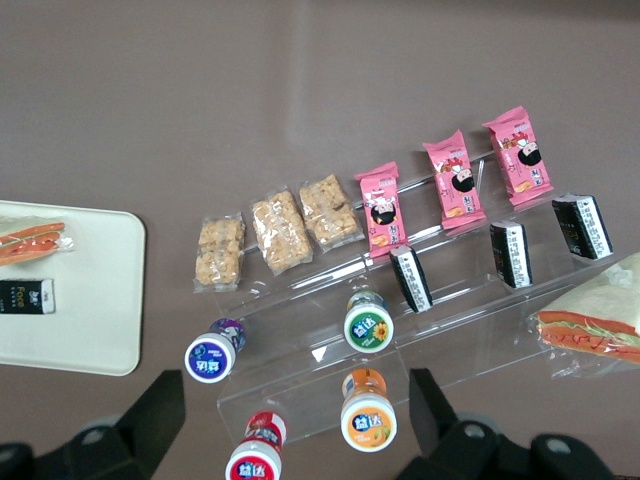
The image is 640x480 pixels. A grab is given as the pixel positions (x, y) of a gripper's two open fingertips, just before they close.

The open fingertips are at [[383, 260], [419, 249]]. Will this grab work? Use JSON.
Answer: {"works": true}

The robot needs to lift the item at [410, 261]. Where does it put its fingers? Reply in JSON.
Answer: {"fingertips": [[389, 282], [428, 270]]}

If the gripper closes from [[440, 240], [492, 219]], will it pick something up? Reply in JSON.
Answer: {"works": false, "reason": "off_balance"}

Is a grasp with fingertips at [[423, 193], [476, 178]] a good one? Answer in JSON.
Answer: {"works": true}

